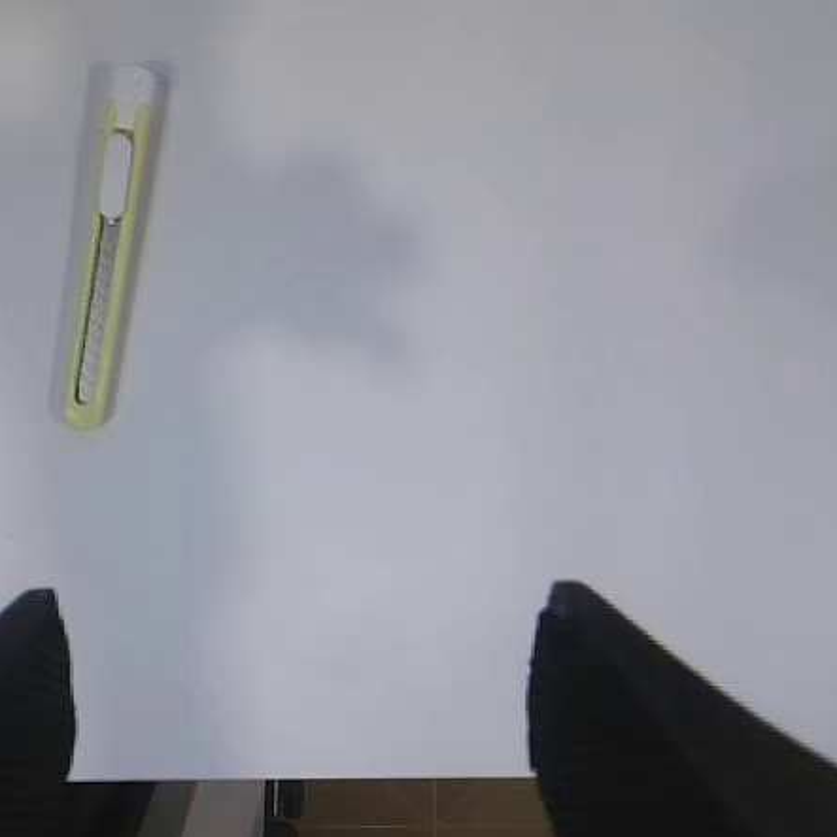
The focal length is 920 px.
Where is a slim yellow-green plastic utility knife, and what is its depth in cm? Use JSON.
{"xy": [97, 354], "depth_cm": 32.8}
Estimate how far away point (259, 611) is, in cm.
33.7
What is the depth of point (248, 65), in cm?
32.9
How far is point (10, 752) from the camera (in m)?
0.097
